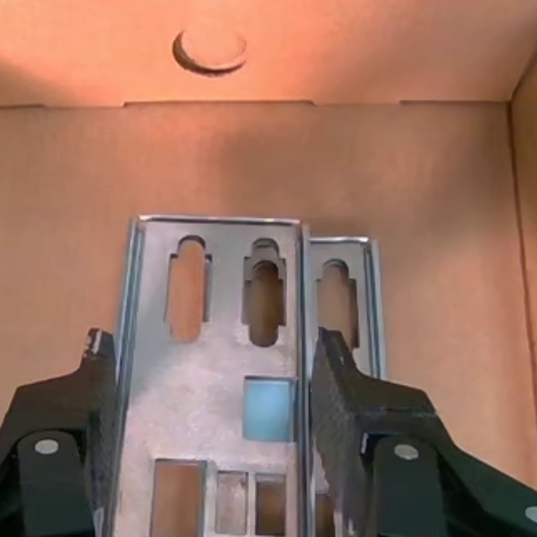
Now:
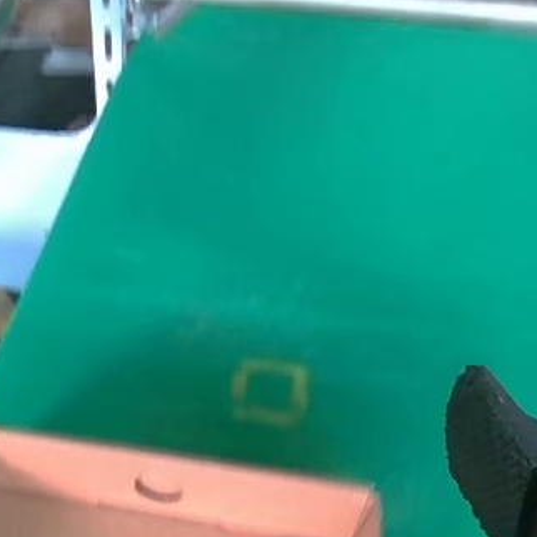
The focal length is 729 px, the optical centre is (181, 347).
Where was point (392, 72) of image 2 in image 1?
out of view
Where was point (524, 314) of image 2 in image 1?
out of view
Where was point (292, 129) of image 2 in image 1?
out of view
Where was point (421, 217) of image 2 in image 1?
out of view
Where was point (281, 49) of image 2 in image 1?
out of view
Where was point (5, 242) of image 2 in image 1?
out of view
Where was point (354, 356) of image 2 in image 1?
out of view
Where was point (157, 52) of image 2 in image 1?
out of view
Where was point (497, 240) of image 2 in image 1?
out of view
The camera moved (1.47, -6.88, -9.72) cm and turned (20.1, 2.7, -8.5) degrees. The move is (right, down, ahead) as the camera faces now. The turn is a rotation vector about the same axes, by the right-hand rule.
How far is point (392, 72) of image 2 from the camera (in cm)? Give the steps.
Same point in image 1: out of view, so can't triangulate
Depth by eye ≈ 58.1 cm
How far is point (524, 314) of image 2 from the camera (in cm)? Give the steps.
Same point in image 1: out of view, so can't triangulate
Depth by eye ≈ 41.5 cm
